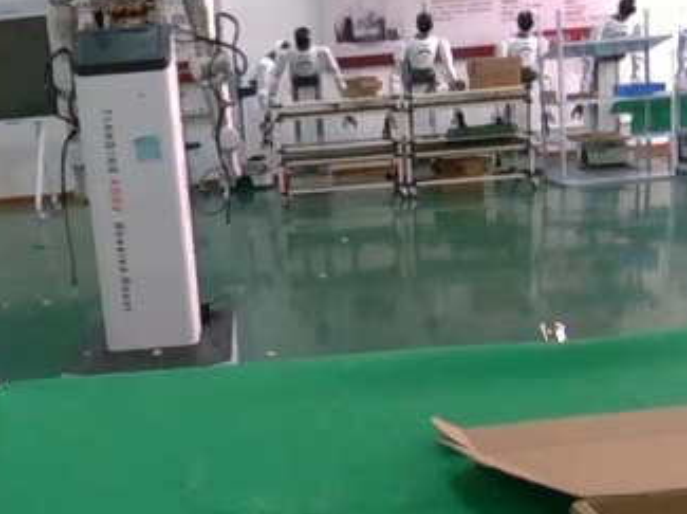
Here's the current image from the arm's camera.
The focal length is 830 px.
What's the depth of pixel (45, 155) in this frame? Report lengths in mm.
6431 millimetres
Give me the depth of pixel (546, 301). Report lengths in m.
3.609 metres
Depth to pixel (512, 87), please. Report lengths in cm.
600.3 centimetres
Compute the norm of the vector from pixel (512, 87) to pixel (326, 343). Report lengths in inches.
132.1 inches
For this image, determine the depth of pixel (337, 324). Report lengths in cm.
345.5 centimetres
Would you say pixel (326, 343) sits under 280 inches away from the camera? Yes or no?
yes
